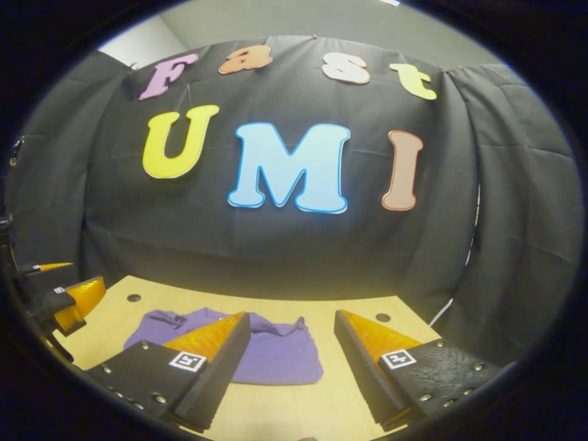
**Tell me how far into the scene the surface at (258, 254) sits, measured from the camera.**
The depth is 0.582 m.

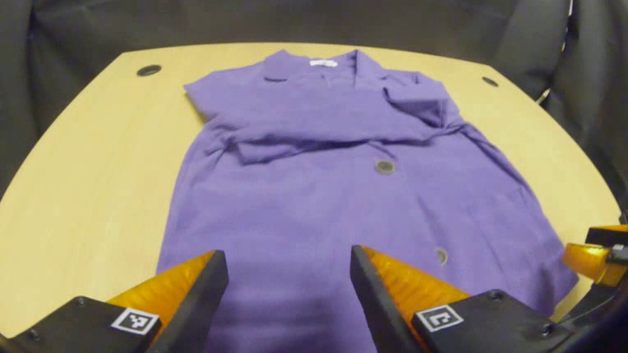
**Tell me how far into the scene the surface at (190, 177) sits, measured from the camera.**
The depth is 0.263 m.

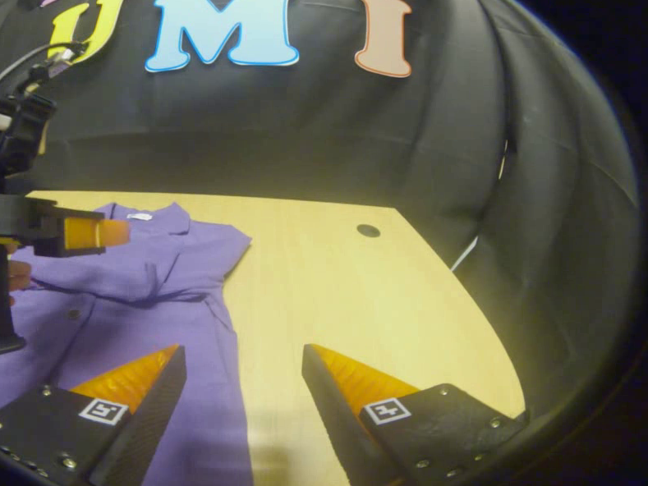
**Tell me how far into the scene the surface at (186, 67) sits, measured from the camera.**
The depth is 0.391 m.

